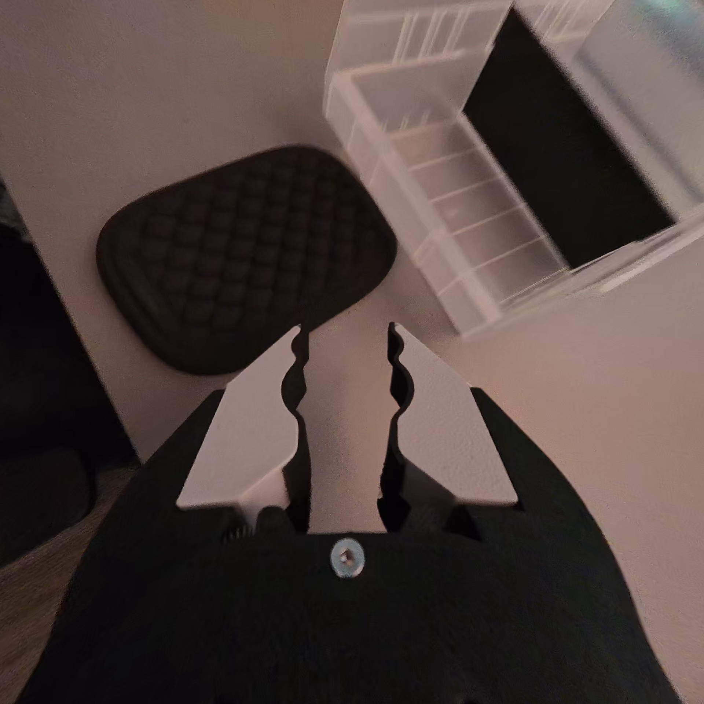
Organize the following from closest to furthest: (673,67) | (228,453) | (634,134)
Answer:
(228,453) < (634,134) < (673,67)

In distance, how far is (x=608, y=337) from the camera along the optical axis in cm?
25.6

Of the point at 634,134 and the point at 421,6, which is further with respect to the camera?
the point at 634,134

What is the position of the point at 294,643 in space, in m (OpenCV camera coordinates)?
(-0.008, 0.041, 0.041)

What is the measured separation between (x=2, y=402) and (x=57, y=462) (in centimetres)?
7.9

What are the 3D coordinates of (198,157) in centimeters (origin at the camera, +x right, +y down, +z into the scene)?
(-11.3, -14.3, 21.7)

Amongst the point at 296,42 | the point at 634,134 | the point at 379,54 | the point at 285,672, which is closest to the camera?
the point at 285,672

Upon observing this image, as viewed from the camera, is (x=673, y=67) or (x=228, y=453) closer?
(x=228, y=453)

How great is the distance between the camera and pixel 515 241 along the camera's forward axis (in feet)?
0.852

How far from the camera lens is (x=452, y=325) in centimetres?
22.6

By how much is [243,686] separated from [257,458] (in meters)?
0.039

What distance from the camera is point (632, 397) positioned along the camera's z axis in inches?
9.60

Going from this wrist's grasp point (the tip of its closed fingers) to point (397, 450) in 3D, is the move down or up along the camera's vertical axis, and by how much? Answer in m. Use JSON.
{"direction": "down", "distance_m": 0.036}

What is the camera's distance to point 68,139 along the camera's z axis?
0.199 metres

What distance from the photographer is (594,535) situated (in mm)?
57

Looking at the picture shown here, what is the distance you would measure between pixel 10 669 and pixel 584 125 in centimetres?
139.7

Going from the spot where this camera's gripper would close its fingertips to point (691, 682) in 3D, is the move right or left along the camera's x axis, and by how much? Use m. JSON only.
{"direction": "right", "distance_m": 0.225}

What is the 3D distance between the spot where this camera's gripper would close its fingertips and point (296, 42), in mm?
297

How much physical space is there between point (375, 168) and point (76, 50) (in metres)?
0.240

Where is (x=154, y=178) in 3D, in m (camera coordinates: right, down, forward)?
(-0.137, -0.121, 0.206)

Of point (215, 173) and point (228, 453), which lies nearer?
point (228, 453)

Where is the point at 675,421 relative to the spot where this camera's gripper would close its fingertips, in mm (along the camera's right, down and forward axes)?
(273, 70, 94)

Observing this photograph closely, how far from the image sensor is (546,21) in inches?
9.54

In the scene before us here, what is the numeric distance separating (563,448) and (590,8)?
374mm

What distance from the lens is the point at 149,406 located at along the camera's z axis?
6.67 inches

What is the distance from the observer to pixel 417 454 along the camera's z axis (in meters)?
0.073
